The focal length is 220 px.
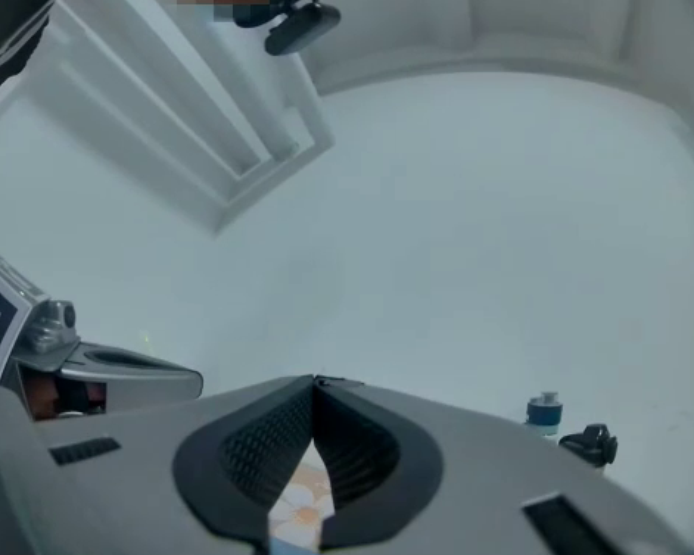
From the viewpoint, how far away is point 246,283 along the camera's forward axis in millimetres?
728

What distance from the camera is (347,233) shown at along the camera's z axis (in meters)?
0.672

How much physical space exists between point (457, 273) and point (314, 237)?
1.427 feet

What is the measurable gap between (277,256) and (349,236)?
259 mm

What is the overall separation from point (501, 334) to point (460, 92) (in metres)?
0.987

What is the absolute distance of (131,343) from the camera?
20.50 inches

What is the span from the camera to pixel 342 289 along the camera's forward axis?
2.017 ft

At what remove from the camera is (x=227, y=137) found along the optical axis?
844 mm

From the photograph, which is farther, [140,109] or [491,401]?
[140,109]

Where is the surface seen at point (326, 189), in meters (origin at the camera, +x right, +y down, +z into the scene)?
(-0.070, -0.323, 0.765)

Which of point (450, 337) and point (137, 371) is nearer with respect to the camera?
point (137, 371)

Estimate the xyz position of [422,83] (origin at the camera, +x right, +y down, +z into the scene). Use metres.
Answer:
(0.396, -0.925, 0.838)

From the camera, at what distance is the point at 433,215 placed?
0.605 metres

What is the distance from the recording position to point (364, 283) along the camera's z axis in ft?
1.973

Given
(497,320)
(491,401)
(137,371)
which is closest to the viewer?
(137,371)

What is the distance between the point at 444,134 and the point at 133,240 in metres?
1.172

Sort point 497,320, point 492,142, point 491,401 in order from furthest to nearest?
point 492,142 → point 497,320 → point 491,401

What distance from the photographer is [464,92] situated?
741mm

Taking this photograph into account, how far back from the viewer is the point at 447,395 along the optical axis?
0.453 metres

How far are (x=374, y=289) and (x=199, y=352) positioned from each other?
0.673 metres

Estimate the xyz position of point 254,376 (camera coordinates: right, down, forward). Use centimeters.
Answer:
(-27.3, 30.4, 60.1)

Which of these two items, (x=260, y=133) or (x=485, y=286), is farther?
(x=260, y=133)

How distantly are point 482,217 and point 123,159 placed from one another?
3.899ft
